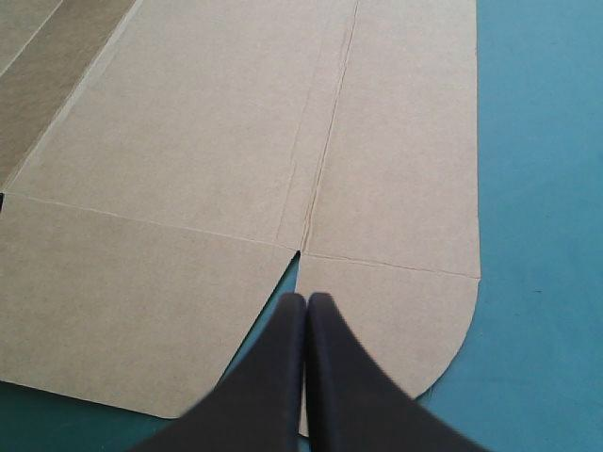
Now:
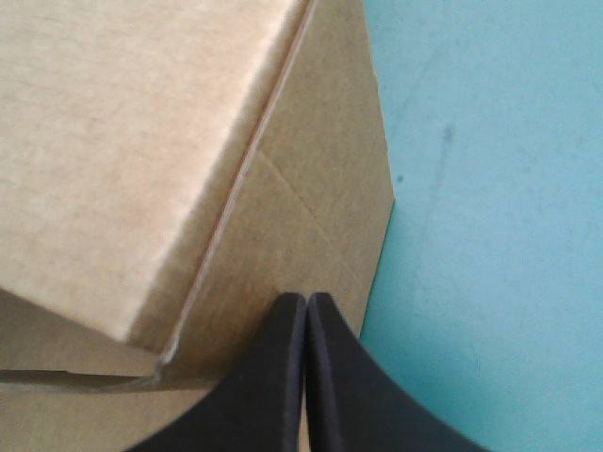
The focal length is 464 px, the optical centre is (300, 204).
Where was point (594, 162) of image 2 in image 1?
[484, 43]
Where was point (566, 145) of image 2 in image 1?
[465, 36]
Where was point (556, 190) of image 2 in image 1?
[464, 58]
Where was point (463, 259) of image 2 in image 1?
[409, 97]
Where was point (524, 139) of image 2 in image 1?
[437, 35]
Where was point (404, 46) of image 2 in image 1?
out of view
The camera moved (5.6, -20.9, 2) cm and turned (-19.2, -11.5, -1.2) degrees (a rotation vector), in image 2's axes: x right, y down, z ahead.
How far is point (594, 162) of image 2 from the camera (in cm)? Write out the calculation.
In image 1: (484, 43)
Lens distortion: small
With the camera's turn undone = (484, 43) rotated by (19.2, 11.5, 1.2) degrees = (668, -195)
Parallax in y = -195 − 162 = -357 px
Pixels from centre = -195 − 204 = -399 px
Depth = (focal length × move down − pixels from centre × move ahead) ÷ parallax = (464 × (-20.9) − (-399) × 2) ÷ (-357) = (-9697.6 − (-798)) ÷ (-357) = -8899.6 ÷ (-357) = 24.9 cm
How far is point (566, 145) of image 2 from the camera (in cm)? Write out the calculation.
In image 1: (465, 36)
Lens distortion: small
With the camera's turn undone = (465, 36) rotated by (19.2, 11.5, 1.2) degrees = (642, -203)
Parallax in y = -203 − 145 = -348 px
Pixels from centre = -203 − 204 = -407 px
Depth = (focal length × move down − pixels from centre × move ahead) ÷ parallax = (464 × (-20.9) − (-407) × 2) ÷ (-348) = (-9697.6 − (-814)) ÷ (-348) = -8883.6 ÷ (-348) = 25.5 cm
